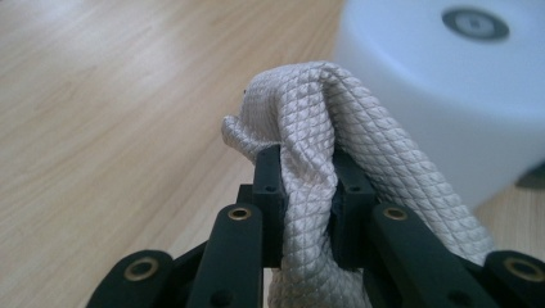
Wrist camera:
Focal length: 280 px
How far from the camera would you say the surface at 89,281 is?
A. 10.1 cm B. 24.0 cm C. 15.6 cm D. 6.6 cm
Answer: C
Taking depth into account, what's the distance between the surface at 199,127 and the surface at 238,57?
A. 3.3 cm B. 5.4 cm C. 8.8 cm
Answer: C
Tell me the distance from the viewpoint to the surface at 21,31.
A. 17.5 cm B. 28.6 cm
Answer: B
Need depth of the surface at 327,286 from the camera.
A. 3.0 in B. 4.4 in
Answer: A
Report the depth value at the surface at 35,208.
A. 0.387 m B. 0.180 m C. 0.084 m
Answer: B
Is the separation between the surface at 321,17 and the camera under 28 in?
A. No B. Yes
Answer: B
